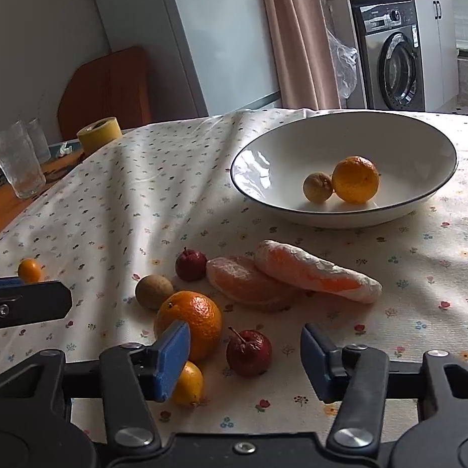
In a selfie-style mirrored version of this photo, is the small tan fruit @ (317, 187) on the right side?
no
Sweeping the small red fruit @ (250, 351) closer to the brown round fruit @ (154, 291): fingers go on which side of the small red fruit @ (250, 351), left or right, in the camera view?
right
Making a collage where they overlap and the real depth order is kept, which of the little yellow-orange fruit @ (189, 384) or the small tan fruit @ (317, 187) goes behind?
the small tan fruit
Which sideways nudge to the small red fruit @ (250, 351) is the risky one with the brown round fruit @ (154, 291) nearby, right or left from the camera's view?
left
